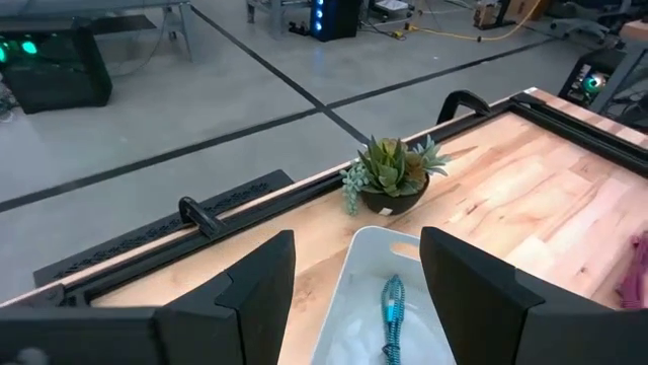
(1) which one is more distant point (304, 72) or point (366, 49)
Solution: point (366, 49)
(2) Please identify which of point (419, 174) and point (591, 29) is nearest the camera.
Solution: point (419, 174)
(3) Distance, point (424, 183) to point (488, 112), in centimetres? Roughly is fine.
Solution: 37
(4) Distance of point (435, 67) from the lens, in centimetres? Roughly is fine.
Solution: 305
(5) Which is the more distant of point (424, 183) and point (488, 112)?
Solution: point (488, 112)
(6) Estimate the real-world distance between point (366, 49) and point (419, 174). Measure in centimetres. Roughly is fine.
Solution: 314
